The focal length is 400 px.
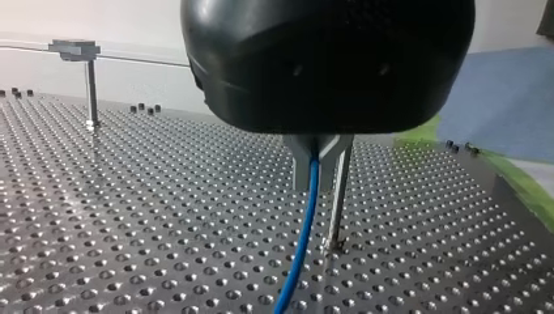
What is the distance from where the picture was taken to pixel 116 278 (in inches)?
9.69

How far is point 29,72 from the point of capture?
47.34 inches

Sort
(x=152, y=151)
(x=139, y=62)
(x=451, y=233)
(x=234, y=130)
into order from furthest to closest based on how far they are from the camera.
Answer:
(x=139, y=62) → (x=234, y=130) → (x=152, y=151) → (x=451, y=233)

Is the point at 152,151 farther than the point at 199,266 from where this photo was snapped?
Yes

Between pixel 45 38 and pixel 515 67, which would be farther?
pixel 45 38

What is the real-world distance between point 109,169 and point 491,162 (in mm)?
509

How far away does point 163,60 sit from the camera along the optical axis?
114.9 centimetres

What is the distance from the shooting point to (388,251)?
308mm

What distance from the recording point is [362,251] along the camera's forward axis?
30.2cm

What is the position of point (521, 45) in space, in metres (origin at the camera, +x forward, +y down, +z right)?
(1.185, -0.370, 0.716)

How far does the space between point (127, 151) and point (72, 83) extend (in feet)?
2.889

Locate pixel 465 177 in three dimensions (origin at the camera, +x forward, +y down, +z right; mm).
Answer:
(502, 10, 232)

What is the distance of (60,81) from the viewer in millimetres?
1198

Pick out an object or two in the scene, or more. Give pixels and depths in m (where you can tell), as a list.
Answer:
- post (339, 196): 0.295 m
- cable (303, 229)

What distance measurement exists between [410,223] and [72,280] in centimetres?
27.0

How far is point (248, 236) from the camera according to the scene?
309 mm

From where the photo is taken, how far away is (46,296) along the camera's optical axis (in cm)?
22.4

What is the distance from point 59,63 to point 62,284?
1148 mm
